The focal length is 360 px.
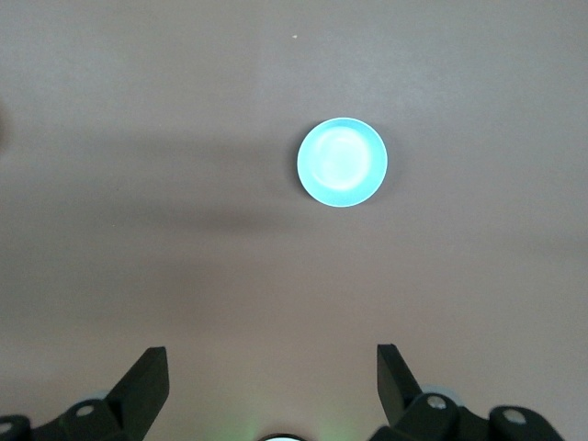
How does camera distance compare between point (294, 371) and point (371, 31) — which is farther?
point (294, 371)

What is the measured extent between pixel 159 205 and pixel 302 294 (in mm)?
265

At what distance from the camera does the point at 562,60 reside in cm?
46.4

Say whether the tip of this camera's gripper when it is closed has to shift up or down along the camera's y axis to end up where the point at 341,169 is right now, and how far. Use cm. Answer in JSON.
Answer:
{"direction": "up", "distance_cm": 13.6}

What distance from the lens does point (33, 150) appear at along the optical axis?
1.716 ft

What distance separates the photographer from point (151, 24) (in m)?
0.469

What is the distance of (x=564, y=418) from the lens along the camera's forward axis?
0.632m

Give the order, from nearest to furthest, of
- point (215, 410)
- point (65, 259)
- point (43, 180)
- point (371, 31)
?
point (371, 31)
point (43, 180)
point (65, 259)
point (215, 410)

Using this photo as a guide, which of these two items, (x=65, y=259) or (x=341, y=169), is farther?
(x=65, y=259)

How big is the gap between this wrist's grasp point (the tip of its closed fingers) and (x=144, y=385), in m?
0.057

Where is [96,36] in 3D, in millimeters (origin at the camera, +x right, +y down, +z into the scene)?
(-271, -251, 476)

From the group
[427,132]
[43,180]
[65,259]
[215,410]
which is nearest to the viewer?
[427,132]

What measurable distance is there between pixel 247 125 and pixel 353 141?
0.151 m

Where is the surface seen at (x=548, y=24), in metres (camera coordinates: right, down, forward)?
(0.323, -0.254, 0.453)

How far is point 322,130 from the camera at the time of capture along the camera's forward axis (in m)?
0.488

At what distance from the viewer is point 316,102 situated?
492 millimetres

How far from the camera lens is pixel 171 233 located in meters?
0.556

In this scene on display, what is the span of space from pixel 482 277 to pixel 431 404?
1.722 feet

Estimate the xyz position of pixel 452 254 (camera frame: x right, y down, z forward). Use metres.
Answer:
(0.242, 0.050, 0.549)

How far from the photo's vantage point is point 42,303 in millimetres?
600

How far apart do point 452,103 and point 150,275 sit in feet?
1.724

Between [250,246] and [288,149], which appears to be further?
[250,246]

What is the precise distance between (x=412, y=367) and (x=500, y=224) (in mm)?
280

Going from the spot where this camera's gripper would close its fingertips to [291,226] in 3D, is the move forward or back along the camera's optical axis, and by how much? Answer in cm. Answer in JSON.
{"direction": "forward", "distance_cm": 38.2}

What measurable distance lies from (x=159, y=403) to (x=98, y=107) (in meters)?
0.489

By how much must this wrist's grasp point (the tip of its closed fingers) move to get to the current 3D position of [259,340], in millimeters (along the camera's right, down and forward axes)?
(-52, 143, 444)

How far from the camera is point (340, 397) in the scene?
63.7 cm
